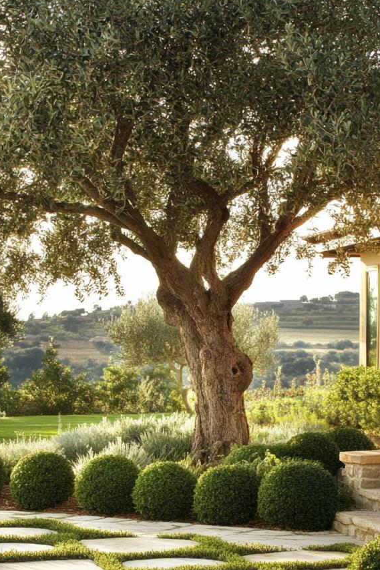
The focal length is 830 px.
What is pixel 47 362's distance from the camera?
2658 cm

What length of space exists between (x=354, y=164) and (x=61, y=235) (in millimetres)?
4958

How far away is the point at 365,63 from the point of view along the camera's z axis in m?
8.02

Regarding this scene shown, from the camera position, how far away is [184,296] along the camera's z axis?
10.2 metres

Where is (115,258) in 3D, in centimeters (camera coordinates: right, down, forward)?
(-106, -37, 1186)

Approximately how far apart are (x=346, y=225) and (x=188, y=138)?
322cm

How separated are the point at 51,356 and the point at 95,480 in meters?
18.6

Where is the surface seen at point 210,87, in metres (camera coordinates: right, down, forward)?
(0.19, -1.90, 8.19)

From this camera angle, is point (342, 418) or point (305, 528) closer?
point (305, 528)

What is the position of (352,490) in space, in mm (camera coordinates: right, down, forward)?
(1691, 2126, 8509)

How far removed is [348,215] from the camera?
35.6 ft

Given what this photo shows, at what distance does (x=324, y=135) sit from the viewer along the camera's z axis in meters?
7.30

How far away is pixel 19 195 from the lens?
31.3ft

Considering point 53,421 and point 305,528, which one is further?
point 53,421

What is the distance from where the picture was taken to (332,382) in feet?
56.3

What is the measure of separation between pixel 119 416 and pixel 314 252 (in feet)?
35.4

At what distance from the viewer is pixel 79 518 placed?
848 centimetres

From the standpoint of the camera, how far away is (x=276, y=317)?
91.0 ft

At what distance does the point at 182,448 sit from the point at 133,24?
5.42 meters

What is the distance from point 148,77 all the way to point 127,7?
640 millimetres

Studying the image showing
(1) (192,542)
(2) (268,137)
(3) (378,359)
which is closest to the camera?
(1) (192,542)

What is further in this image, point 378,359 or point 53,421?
point 53,421

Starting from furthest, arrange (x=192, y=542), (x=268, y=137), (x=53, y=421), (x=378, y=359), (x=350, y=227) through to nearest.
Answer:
(x=53, y=421)
(x=378, y=359)
(x=350, y=227)
(x=268, y=137)
(x=192, y=542)
